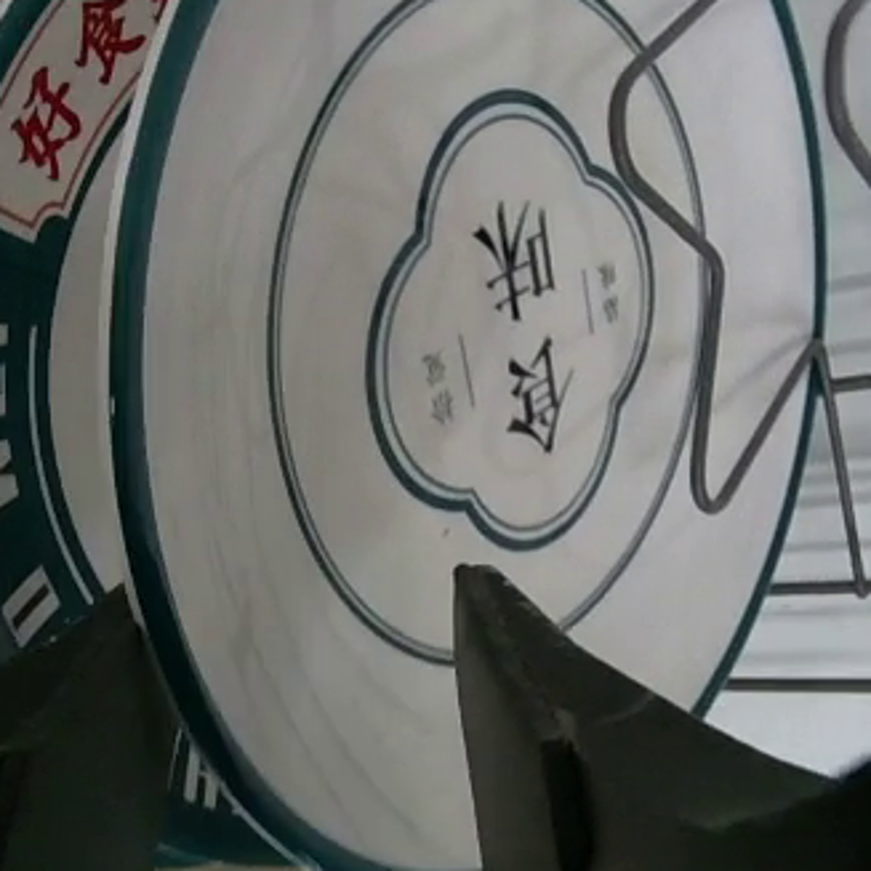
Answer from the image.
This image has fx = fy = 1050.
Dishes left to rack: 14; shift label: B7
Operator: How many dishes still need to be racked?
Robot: 14 dishes
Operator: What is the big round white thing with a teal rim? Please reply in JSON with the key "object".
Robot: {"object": "plate"}
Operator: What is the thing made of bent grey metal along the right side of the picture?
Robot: It looks like a wire rack.
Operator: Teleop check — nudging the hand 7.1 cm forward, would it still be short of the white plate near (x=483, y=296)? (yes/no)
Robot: no
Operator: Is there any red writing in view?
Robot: Yes, there are red Chinese characters in the upper left.
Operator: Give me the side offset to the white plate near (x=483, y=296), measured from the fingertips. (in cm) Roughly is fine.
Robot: right by 3 cm
